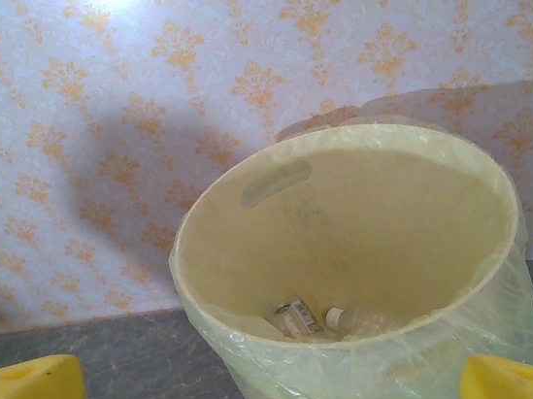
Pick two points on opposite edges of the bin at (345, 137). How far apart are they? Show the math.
Physical span ≈ 20.6 cm
Opposite edges: (201, 335), (525, 264)
Span in the image = sqrt((525 - 201)^2 + (335 - 264)^2) = 332 px
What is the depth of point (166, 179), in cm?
51.7
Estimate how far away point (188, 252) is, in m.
0.321
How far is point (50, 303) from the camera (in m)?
0.713
